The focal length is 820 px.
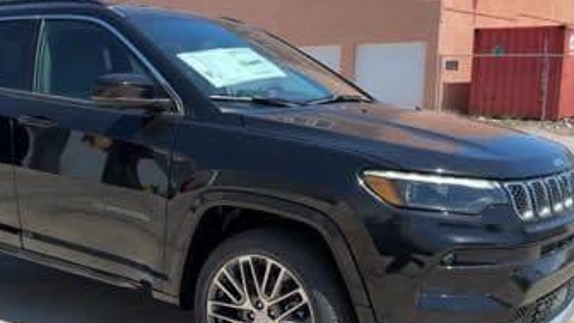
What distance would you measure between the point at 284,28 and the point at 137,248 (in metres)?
23.2

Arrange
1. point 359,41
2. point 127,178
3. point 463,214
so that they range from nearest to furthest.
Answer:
1. point 463,214
2. point 127,178
3. point 359,41

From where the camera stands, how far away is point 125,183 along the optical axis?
401 centimetres

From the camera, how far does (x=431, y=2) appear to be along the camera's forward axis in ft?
77.2

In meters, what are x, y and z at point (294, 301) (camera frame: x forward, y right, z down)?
(3.54, 0.03, 0.61)

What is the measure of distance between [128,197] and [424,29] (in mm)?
20690

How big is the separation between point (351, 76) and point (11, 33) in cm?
2116

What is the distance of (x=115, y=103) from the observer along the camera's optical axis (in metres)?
3.94

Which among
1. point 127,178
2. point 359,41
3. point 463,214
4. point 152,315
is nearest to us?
point 463,214

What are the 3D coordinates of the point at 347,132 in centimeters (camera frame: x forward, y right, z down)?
(357, 26, -12)

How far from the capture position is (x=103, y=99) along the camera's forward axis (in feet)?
12.7

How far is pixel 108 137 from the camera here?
4.08 metres

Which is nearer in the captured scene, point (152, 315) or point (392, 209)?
point (392, 209)

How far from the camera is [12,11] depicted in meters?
4.86

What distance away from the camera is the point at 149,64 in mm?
4058

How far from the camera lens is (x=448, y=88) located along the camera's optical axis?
23.9m

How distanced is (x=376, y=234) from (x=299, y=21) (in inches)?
930

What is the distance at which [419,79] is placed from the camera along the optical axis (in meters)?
24.1

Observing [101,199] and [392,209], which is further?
[101,199]

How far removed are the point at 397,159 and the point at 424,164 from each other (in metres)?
0.11

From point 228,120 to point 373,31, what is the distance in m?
21.6

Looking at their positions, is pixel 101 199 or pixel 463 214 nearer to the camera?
pixel 463 214

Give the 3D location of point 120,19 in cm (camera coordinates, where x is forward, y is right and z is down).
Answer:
(428, -86, -73)
